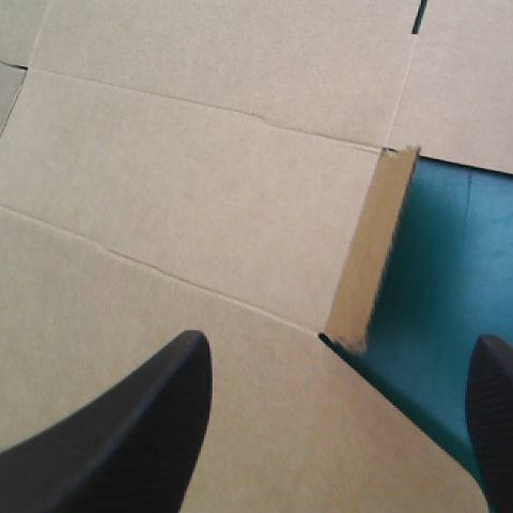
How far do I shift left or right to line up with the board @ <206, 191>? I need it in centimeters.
left 7.6

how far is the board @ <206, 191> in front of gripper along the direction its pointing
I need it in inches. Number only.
7.8

